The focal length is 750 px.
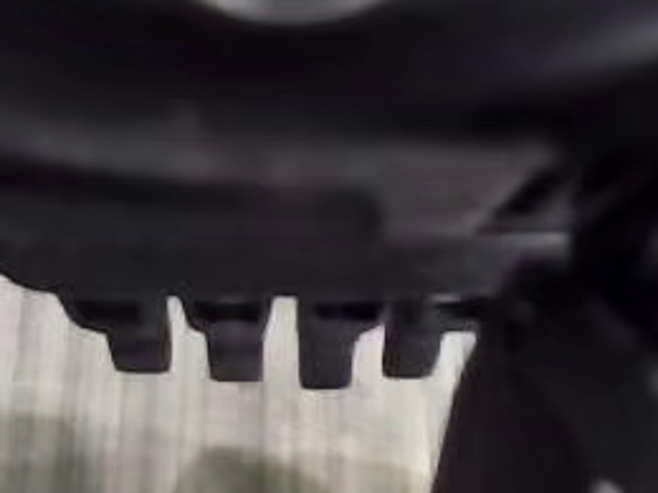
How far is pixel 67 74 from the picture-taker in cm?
4.9

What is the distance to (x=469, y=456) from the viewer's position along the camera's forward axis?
0.058m

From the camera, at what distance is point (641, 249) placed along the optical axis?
0.055 metres

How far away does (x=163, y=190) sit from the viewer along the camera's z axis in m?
0.054

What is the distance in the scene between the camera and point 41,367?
65.0 cm

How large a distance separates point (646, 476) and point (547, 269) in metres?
0.019

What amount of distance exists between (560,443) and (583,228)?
0.017m

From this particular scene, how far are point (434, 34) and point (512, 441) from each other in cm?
2.8

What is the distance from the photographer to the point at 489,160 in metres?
0.054

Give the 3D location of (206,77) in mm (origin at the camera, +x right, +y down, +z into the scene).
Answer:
(-8, -10, 50)

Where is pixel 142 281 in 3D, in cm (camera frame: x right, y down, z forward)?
(-1.8, 0.4, 7.5)

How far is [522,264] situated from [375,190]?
1.5 centimetres

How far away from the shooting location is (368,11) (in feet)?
0.161

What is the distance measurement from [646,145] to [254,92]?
0.086 ft

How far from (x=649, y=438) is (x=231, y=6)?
0.118 ft

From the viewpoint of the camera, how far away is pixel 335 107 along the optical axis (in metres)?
0.051

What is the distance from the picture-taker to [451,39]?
0.049 meters

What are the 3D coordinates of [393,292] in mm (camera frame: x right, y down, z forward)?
(6, 5, 74)
